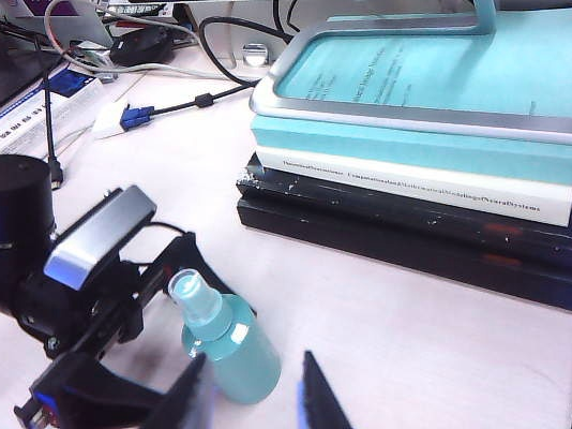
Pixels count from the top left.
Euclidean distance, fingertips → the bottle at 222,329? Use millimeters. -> Approximately 221 millimeters.
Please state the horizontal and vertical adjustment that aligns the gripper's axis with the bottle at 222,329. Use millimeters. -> 46 millimeters to the left, then 161 millimeters down.
